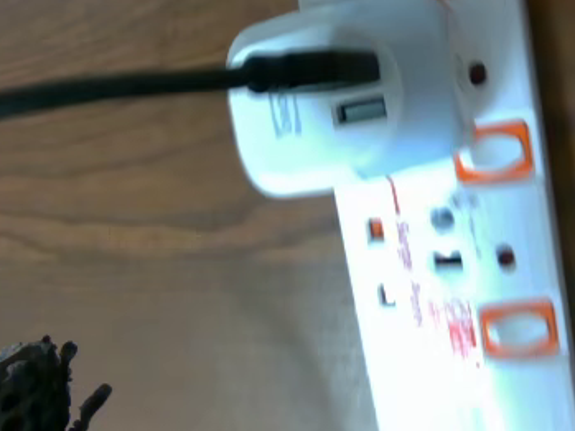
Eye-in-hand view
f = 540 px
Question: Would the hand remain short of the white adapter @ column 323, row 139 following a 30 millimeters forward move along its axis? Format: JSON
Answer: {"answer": true}

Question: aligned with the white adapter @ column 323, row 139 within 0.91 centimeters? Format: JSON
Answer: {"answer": false}

